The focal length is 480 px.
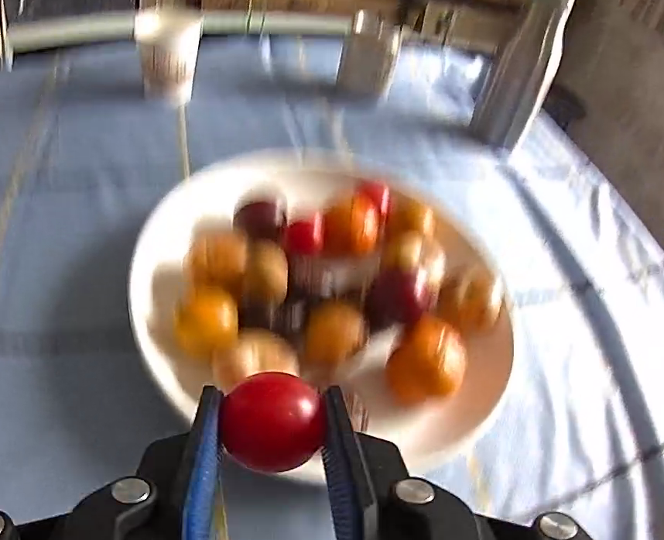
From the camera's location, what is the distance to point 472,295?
0.312 meters

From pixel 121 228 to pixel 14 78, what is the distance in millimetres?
328

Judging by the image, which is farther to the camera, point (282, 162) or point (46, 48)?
point (46, 48)

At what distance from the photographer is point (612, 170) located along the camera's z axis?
4.925ft

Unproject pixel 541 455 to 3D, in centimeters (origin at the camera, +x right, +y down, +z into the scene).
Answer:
(14.6, 12.3, 28.5)

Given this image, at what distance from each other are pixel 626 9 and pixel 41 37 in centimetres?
186.0

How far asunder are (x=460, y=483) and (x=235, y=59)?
52.9cm

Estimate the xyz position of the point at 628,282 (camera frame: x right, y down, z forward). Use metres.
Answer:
(0.310, 0.010, 0.426)

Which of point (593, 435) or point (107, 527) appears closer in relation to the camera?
point (107, 527)

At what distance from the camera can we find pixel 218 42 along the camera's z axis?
1.901 ft

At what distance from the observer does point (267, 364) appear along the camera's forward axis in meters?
0.243

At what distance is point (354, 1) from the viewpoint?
4.145 ft

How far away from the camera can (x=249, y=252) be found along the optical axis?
0.275 metres

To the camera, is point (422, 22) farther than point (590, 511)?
Yes

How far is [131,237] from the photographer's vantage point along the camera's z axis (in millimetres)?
333

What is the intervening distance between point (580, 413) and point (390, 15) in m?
1.352

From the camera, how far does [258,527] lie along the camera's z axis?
22.3 centimetres

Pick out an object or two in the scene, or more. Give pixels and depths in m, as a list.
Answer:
- tall metal container [524, 60]: 0.454 m
- white cup [168, 56]: 0.423 m
- metal can [367, 56]: 0.493 m
- white plate [477, 393]: 0.280 m
- round red fruit [272, 423]: 0.105 m
